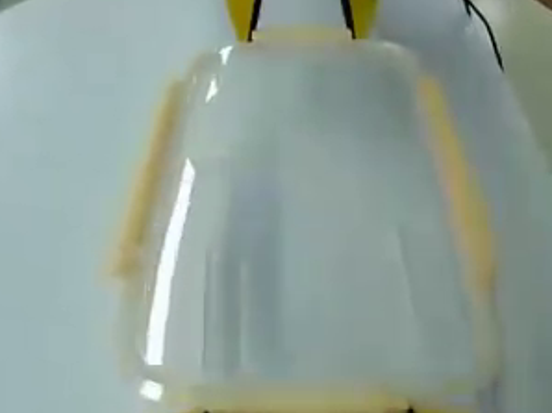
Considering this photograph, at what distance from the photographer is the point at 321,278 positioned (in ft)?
0.59

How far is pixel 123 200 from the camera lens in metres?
0.27

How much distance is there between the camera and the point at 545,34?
1.38 metres

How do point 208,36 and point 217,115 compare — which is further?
point 208,36

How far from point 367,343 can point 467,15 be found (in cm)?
36.9

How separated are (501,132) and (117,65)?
363 mm

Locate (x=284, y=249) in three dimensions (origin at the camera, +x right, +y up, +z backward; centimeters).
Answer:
(0.4, -2.1, -19.0)

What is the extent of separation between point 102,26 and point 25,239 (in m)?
0.29

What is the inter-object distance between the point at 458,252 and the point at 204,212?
13.3cm

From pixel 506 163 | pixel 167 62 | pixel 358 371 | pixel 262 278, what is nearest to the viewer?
pixel 358 371

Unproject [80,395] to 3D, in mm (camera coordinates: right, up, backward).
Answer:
(-124, -114, -201)

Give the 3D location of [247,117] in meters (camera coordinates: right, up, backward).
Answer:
(-0.017, 0.052, -0.224)

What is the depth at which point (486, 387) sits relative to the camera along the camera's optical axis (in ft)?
0.58

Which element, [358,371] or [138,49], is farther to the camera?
[138,49]

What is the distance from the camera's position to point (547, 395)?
0.17 m

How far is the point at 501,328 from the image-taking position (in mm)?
192

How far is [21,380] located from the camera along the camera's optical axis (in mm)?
208

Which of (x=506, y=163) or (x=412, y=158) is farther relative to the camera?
(x=506, y=163)

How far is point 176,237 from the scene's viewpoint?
0.655ft

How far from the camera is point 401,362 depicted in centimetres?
15.9

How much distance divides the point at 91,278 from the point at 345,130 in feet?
0.62

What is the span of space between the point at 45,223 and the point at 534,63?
1.70 meters

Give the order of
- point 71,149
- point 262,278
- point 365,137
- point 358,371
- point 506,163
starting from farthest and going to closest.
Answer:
point 71,149
point 506,163
point 365,137
point 262,278
point 358,371
